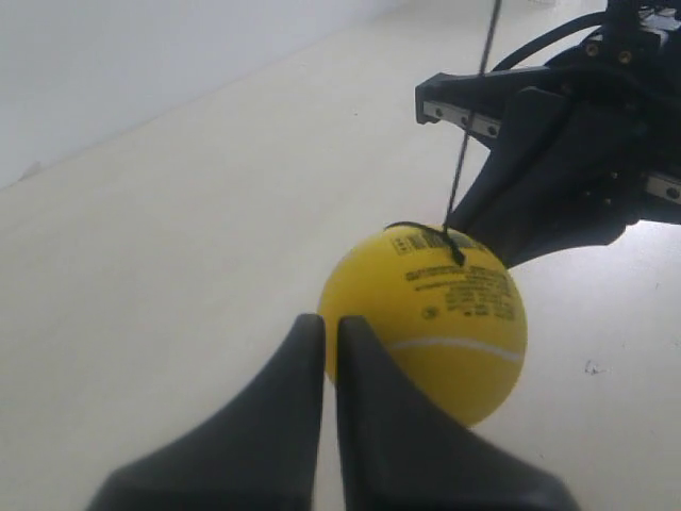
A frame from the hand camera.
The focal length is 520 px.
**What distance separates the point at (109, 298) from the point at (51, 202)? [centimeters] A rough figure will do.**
15

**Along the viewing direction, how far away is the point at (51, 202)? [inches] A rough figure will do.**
19

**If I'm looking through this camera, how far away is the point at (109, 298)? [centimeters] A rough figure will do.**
38

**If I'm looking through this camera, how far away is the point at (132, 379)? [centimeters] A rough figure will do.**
32

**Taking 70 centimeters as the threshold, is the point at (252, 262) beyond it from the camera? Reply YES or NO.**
NO

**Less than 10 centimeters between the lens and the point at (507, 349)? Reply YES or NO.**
NO

